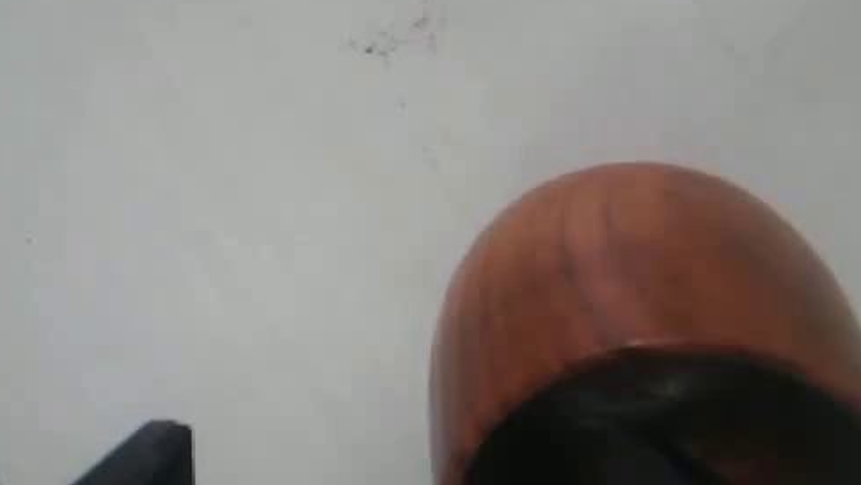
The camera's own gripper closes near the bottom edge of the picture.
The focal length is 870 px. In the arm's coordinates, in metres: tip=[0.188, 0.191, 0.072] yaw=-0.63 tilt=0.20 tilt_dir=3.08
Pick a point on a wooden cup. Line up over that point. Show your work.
Wooden cup: pixel (639, 270)
Spot straight below the gripper: (461, 235)
Error right in the image ~ 0.030 m
Error up in the image ~ 0.025 m (measured parallel to the ground, though from here the point appears below the landing spot)
Image right, in the arm's axes = (cos(yaw), sin(yaw)) = (cos(-0.63), sin(-0.63)) = (0.808, -0.589)
Image up, in the arm's axes = (-sin(yaw), cos(yaw)) = (0.589, 0.808)
Move = error right * image right + error up * image up = 0.030 * (0.808, -0.589) + 0.025 * (0.589, 0.808) = (0.039, 0.003) m
Target = tip + move = (0.188, 0.191) + (0.039, 0.003) = (0.227, 0.194) m
Distance to move = sqrt(0.039**2 + 0.003**2) = 0.039 m
Lined up to begin with (within 0.02 m)? 0.039 >= 0.02, so no
